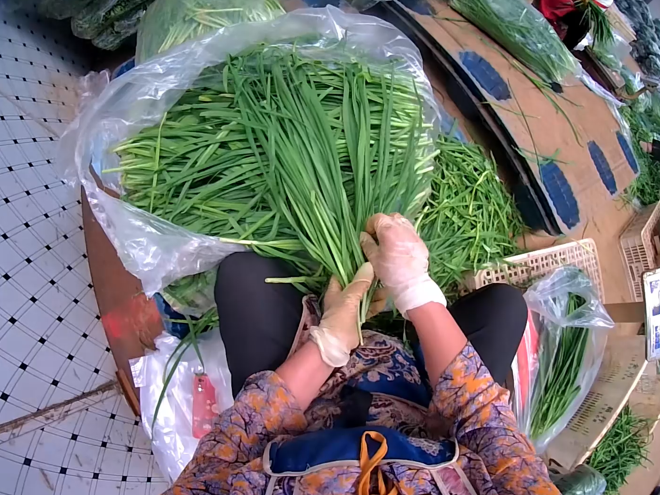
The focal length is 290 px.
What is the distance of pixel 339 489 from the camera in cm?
18.3

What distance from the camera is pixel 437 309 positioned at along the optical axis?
0.326 metres

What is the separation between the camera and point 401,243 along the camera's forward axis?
0.354 meters

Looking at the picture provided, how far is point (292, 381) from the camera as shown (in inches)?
13.12

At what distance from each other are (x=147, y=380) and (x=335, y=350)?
0.505 m

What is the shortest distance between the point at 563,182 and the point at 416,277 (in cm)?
81.3

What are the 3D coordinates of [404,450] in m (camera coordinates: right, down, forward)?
(0.073, 0.200, 0.231)

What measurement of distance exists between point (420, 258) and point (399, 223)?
0.053 metres

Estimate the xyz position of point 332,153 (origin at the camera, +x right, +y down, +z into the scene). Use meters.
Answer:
(0.003, -0.138, 0.411)

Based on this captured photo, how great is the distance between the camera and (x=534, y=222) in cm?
79.6

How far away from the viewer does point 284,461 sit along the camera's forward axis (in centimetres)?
21.8

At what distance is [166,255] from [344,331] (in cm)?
24.8

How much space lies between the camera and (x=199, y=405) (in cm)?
54.5

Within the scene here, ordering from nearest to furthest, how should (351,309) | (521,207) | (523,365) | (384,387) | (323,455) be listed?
(323,455)
(351,309)
(384,387)
(523,365)
(521,207)

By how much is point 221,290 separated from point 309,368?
18.1 cm

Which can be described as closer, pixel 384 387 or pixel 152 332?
pixel 384 387

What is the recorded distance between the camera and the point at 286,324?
401mm

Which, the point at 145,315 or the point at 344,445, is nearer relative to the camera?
the point at 344,445

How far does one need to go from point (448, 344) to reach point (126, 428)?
3.044 ft

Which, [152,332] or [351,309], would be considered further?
[152,332]

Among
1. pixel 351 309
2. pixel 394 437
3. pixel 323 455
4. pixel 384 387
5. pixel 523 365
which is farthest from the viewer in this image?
pixel 523 365

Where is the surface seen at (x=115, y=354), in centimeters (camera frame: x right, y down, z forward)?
(-71.4, 32.7, 72.0)

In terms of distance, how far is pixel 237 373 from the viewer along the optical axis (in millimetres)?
403
